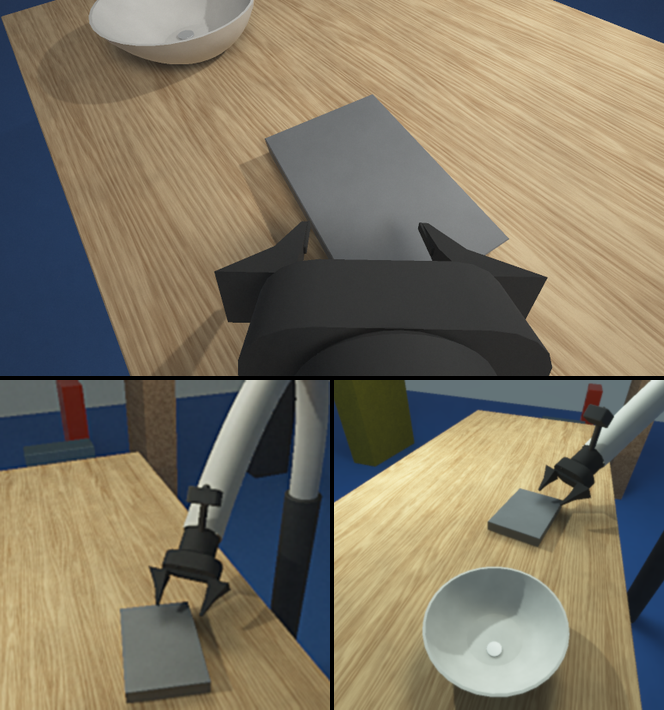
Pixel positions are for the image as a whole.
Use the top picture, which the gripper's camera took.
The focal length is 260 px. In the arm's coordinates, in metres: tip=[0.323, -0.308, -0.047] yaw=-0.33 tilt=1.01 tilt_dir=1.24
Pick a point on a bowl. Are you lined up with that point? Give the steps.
Bowl: at (169, 24)
Spot straight below the gripper: (360, 238)
Offset right in the picture ≈ -0.243 m
Offset up in the picture ≈ 0.301 m
Picture right, in the arm's axes = (cos(yaw), sin(yaw)) = (cos(-0.33), sin(-0.33)) = (0.946, -0.324)
Picture up, in the arm's axes = (-sin(yaw), cos(yaw)) = (0.324, 0.946)
Move = offset right × picture right + offset up × picture up = -0.243 × (0.946, -0.324) + 0.301 × (0.324, 0.946) = (-0.132, 0.363) m
Target = tip + move = (0.323, -0.308) + (-0.132, 0.363) = (0.191, 0.055) m
Length of the move = √((-0.132)² + 0.363²) = 0.386 m
Lined up (within 0.02 m)? 0.386 ≥ 0.02, so no
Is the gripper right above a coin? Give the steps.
Coin: at (186, 34)
Spot straight below the gripper: (360, 238)
Offset right in the picture ≈ -0.214 m
Offset up in the picture ≈ 0.279 m
Picture right, in the arm's axes = (cos(yaw), sin(yaw)) = (cos(-0.33), sin(-0.33)) = (0.946, -0.324)
Picture up, in the arm's axes = (-sin(yaw), cos(yaw)) = (0.324, 0.946)
Move = offset right × picture right + offset up × picture up = -0.214 × (0.946, -0.324) + 0.279 × (0.324, 0.946) = (-0.112, 0.333) m
Target = tip + move = (0.323, -0.308) + (-0.112, 0.333) = (0.211, 0.025) m
Length of the move = √((-0.112)² + 0.333²) = 0.351 m
Lined up (within 0.02 m)? 0.351 ≥ 0.02, so no
